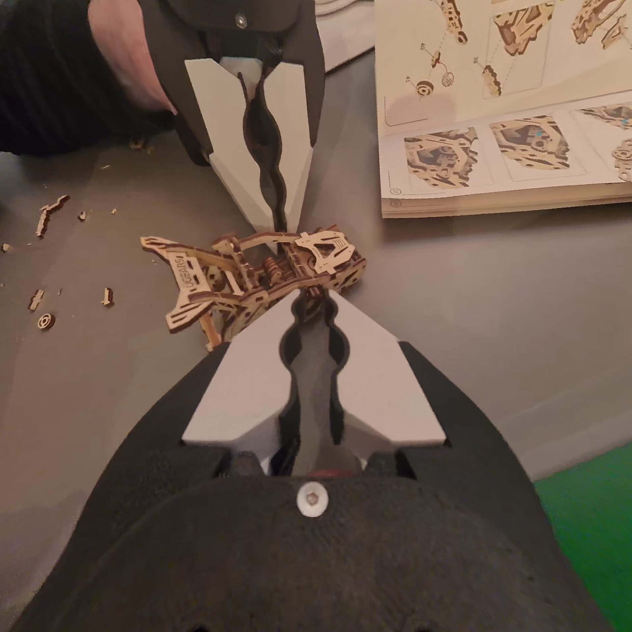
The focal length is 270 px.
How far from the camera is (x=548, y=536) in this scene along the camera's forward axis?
0.05m

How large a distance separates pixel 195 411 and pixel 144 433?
0.038 ft

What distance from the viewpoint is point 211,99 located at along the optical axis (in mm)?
137

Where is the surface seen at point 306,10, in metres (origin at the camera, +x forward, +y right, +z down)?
(0.145, -0.005, -0.167)

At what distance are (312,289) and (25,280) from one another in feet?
0.95

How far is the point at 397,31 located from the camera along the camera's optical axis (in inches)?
7.00

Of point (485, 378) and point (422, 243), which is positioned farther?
point (422, 243)

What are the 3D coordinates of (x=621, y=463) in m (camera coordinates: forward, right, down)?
(0.113, 0.130, 0.063)

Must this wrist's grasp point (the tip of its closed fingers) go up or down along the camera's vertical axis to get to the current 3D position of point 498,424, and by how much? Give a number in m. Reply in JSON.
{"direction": "down", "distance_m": 0.068}

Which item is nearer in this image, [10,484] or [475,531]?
[475,531]

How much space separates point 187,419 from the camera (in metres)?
0.07

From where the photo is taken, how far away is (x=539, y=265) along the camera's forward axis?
0.488 feet

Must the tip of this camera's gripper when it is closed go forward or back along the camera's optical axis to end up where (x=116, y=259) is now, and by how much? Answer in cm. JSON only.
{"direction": "forward", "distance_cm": 7.7}

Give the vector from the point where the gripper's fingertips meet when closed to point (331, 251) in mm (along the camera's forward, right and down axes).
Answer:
(3, 9, -23)

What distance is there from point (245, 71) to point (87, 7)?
0.15m

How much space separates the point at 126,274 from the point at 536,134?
0.31 m

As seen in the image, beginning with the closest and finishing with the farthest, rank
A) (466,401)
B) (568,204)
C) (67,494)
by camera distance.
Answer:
(466,401) → (568,204) → (67,494)

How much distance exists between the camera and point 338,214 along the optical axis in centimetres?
19.2

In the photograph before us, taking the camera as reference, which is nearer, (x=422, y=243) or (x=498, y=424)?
(x=498, y=424)

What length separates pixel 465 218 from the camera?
0.17 meters

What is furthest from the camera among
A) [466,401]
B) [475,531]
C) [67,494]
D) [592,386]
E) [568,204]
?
[67,494]

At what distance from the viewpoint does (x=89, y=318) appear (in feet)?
0.70

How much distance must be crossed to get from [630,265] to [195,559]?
21.6 centimetres

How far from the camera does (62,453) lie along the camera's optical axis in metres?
0.18

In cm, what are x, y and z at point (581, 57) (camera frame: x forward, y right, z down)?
(16.6, 16.6, -16.2)

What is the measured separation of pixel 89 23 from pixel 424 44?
0.24 metres

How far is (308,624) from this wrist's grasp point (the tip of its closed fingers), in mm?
129
